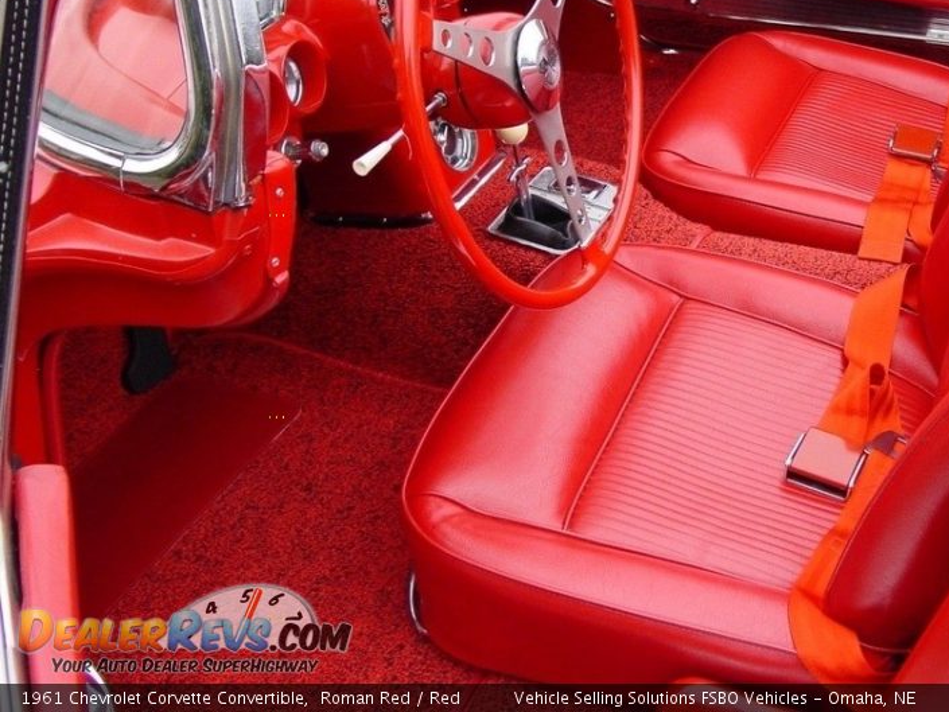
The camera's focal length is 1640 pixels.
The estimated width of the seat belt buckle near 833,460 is 6 centimetres.
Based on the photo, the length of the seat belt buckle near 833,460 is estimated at 10 centimetres.
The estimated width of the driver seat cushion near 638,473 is 43 centimetres.
